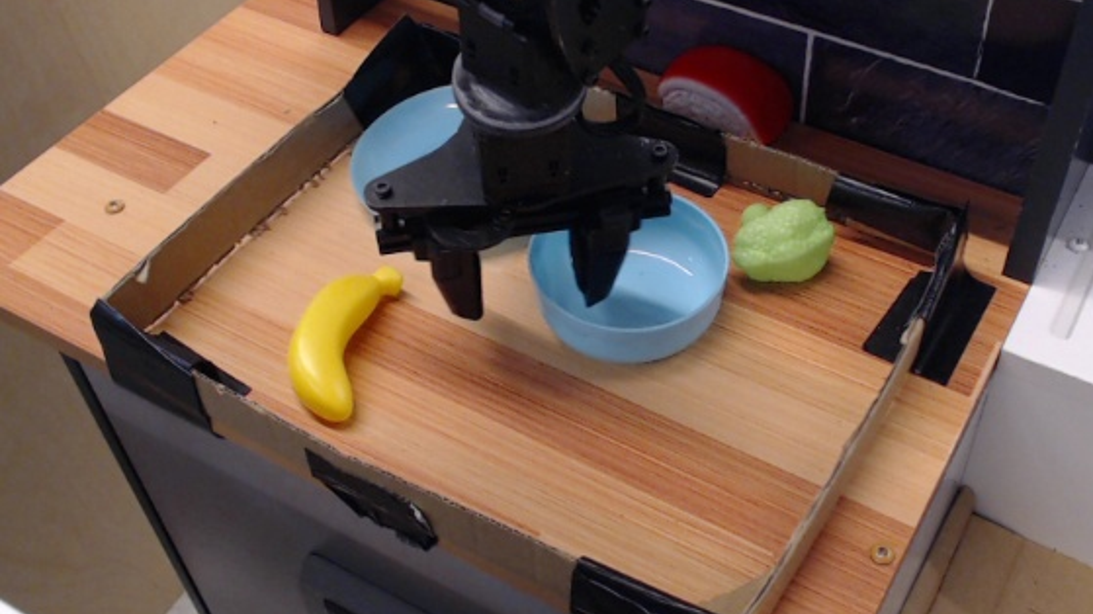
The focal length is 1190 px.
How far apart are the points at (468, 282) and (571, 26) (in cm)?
12.3
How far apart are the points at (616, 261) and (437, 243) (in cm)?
6.4
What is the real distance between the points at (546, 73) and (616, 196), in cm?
7.7
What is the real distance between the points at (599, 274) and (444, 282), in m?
0.055
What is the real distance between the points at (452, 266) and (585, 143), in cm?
6.0
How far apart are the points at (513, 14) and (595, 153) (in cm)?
8.4
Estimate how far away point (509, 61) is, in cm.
32.6
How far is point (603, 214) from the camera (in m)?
0.397
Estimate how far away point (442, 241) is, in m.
0.388
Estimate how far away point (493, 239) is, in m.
0.404
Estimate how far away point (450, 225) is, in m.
0.391
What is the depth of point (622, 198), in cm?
40.0
